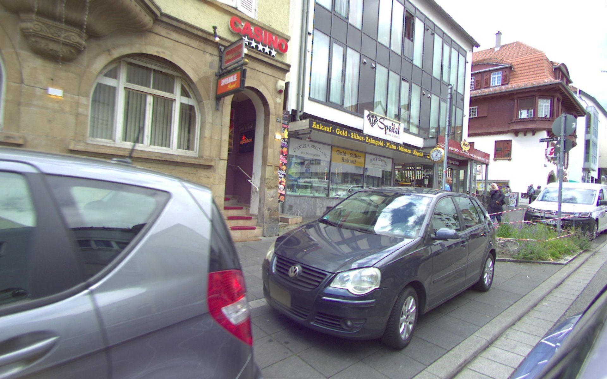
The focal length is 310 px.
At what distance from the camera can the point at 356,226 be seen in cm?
476

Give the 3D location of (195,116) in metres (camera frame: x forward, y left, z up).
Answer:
(6.76, 2.24, 1.44)

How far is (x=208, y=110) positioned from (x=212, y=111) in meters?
0.09

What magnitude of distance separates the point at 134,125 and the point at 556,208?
12.1 metres

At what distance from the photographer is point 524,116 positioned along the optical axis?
25913 mm

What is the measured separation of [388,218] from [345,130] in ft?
23.9

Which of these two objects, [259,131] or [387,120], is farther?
[387,120]

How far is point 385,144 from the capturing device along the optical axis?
13.5 metres

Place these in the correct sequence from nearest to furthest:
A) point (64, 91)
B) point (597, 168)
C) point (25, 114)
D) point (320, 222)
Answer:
point (320, 222) < point (25, 114) < point (64, 91) < point (597, 168)

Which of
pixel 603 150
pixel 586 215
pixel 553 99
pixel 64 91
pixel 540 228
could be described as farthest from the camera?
pixel 603 150

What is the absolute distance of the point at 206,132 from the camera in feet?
21.3

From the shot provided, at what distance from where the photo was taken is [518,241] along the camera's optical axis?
663 cm

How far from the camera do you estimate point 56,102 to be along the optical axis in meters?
4.88

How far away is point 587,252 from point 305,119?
326 inches

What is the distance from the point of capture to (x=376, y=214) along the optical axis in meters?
4.99

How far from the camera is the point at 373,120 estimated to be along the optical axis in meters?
13.1

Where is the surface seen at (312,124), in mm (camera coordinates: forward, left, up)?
(10656, -451, 1995)

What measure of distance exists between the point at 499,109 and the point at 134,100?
29955 millimetres

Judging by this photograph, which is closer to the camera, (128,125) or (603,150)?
(128,125)

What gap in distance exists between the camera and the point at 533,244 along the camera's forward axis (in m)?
6.59

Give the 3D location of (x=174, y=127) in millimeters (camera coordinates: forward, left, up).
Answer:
(6370, 2548, 1141)

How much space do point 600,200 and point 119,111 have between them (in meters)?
13.6

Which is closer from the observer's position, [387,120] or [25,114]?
[25,114]
